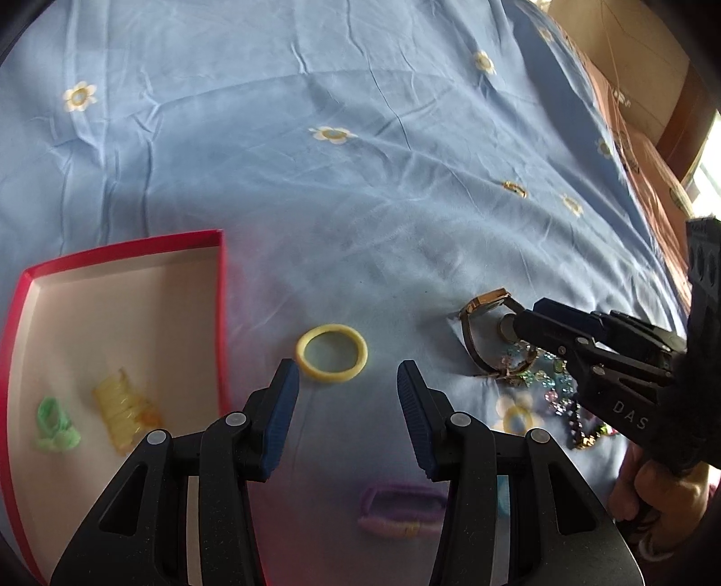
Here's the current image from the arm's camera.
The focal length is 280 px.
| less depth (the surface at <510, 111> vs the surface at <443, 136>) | The surface at <443, 136>. |
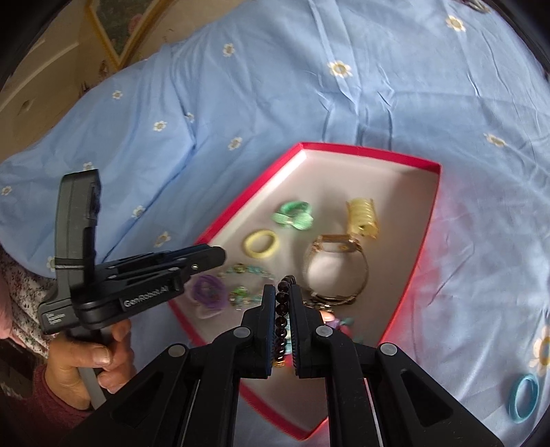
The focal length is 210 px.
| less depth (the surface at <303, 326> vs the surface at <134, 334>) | The surface at <303, 326>. |
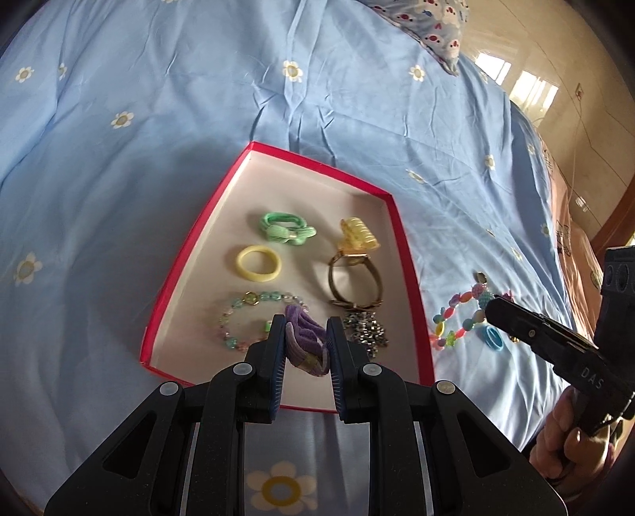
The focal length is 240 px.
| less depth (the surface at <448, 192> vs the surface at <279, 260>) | The surface at <279, 260>. |
